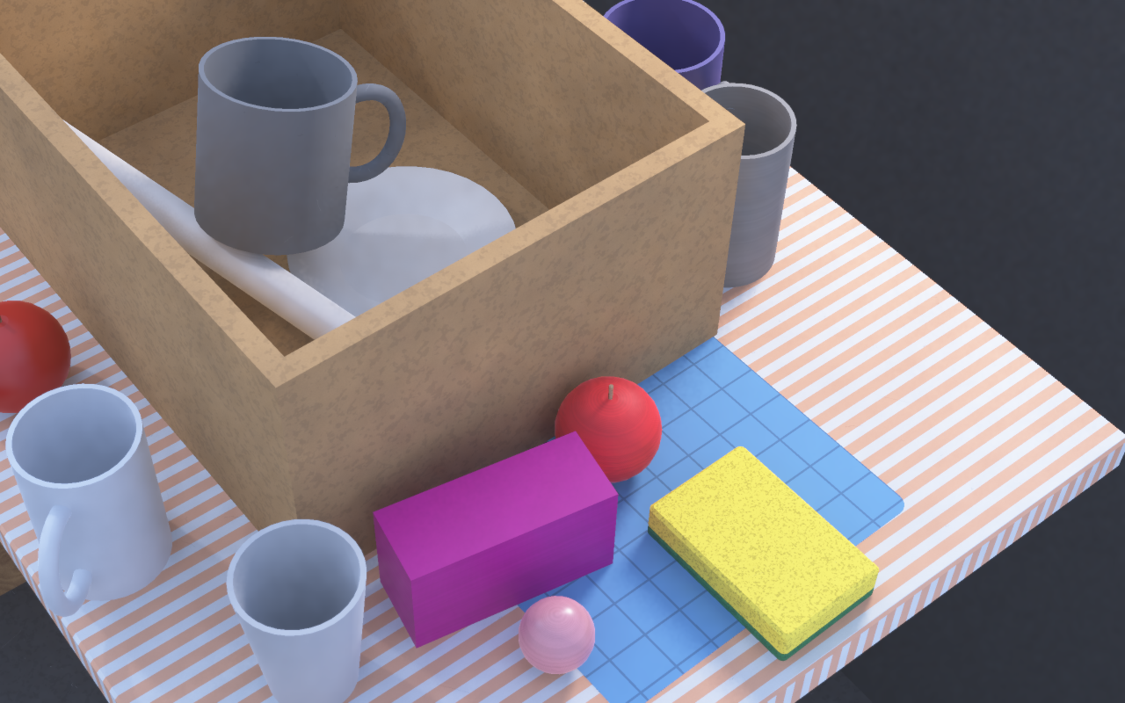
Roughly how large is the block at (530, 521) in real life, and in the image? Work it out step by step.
Real size ≈ 13.3 cm
Edge pixels: (382, 585), (612, 486)
Size in the image = √((612 − 382)² + (585 − 486)²) = 250 px
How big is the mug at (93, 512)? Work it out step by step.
Real size ≈ 11.9 cm
Edge pixels: (62, 387), (115, 599)
Size in the image = √((115 − 62)² + (599 − 387)²) = 219 px
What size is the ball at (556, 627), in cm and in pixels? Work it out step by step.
Real size ≈ 3.9 cm
Edge pixels: (556, 596), (556, 673)
Size in the image = 673 − 596 = 77 px
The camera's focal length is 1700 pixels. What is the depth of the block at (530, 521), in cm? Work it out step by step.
Distance from the camera = focal length × real size ÷ size in the image = 1700 × 13.3 ÷ 250 = 90.4 cm
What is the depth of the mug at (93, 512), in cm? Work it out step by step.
Distance from the camera = focal length × real size ÷ size in the image = 1700 × 11.9 ÷ 219 = 92.4 cm
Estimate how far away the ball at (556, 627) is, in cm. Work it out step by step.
Distance from the camera = focal length × real size ÷ size in the image = 1700 × 3.9 ÷ 77 = 86.1 cm
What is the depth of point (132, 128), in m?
1.155
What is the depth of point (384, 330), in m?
0.818
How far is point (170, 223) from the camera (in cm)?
101.4
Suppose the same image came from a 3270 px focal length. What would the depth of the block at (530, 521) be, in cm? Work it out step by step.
Distance from the camera = focal length × real size ÷ size in the image = 3270 × 13.3 ÷ 250 = 174.0 cm
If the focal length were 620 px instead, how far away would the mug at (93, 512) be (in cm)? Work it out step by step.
Distance from the camera = focal length × real size ÷ size in the image = 620 × 11.9 ÷ 219 = 33.7 cm
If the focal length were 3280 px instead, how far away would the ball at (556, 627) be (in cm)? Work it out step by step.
Distance from the camera = focal length × real size ÷ size in the image = 3280 × 3.9 ÷ 77 = 166.1 cm
